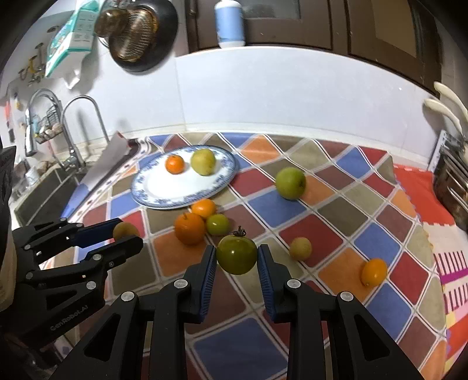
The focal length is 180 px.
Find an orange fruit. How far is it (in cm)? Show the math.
Pixel: (189, 224)
Opposite edges: (188, 212), (191, 244)
Size in the image = sqrt((191 - 188)^2 + (244 - 212)^2) = 32 px
Real size: about 3.9 cm
Distance = focal length * real size / size in the image = 180 * 3.9 / 32 = 21.9 cm
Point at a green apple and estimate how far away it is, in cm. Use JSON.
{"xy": [290, 181], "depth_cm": 25.3}
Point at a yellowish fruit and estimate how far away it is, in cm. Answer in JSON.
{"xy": [301, 247], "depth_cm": 18.5}
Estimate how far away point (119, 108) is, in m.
0.42
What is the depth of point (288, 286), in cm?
7.2
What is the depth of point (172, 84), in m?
0.36
